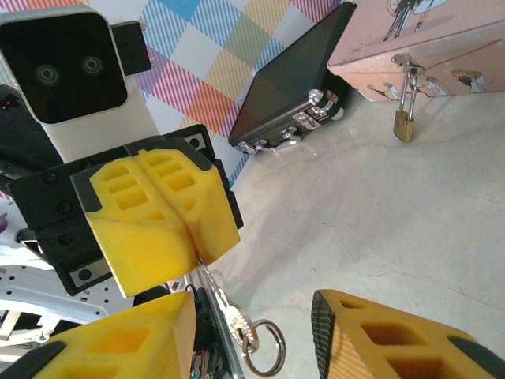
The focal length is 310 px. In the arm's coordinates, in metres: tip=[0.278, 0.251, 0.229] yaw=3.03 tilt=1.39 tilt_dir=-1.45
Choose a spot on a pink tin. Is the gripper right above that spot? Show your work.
Pink tin: pixel (449, 39)
Going straight down, the gripper lands at: (253, 307)
Offset right in the picture: about 0.107 m
Offset up in the picture: about 0.229 m
Picture right, in the arm's axes = (cos(yaw), sin(yaw)) = (cos(3.03), sin(3.03)) = (-0.994, 0.111)
Picture up, in the arm's axes = (-sin(yaw), cos(yaw)) = (-0.111, -0.994)
Move = offset right * picture right + offset up * picture up = 0.107 * (-0.994, 0.111) + 0.229 * (-0.111, -0.994) = (-0.132, -0.216) m
New position = tip + move = (0.278, 0.251) + (-0.132, -0.216) = (0.146, 0.035) m
Distance to move = sqrt((-0.132)^2 + (-0.216)^2) = 0.253 m
Lined up (within 0.02 m)? 0.253 >= 0.02, so no
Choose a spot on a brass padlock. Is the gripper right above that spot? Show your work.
Brass padlock: pixel (404, 120)
Going straight down, the gripper lands at: (253, 307)
Offset right in the picture: about 0.037 m
Offset up in the picture: about 0.258 m
Picture right, in the arm's axes = (cos(yaw), sin(yaw)) = (cos(3.03), sin(3.03)) = (-0.994, 0.111)
Picture up, in the arm's axes = (-sin(yaw), cos(yaw)) = (-0.111, -0.994)
Move = offset right * picture right + offset up * picture up = 0.037 * (-0.994, 0.111) + 0.258 * (-0.111, -0.994) = (-0.065, -0.252) m
New position = tip + move = (0.278, 0.251) + (-0.065, -0.252) = (0.213, -0.001) m
Distance to move = sqrt((-0.065)^2 + (-0.252)^2) = 0.260 m
Lined up (within 0.02 m)? 0.260 >= 0.02, so no
